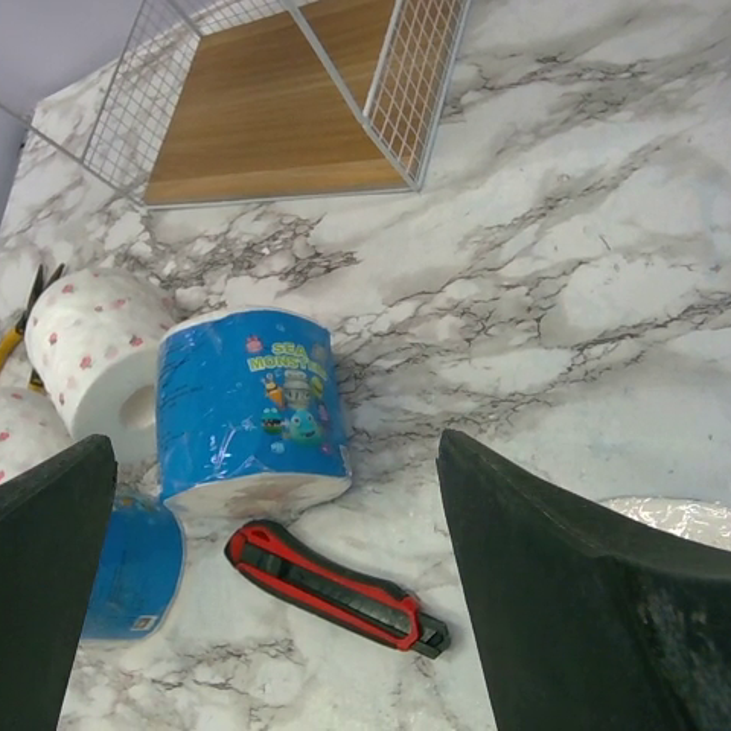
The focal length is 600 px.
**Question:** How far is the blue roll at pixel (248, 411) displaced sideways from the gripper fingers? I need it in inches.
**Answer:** 0.8 in to the left, more or less.

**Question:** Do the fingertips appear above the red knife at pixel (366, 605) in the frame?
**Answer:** Yes.

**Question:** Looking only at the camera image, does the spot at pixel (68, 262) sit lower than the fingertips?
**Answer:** No.

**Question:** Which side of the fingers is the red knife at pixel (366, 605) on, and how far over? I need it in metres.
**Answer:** From here, 0.045 m to the right.

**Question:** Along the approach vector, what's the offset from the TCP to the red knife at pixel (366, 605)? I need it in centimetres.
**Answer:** 3.5 cm in the pointing direction.

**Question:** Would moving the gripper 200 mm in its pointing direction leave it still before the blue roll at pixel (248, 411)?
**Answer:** No.

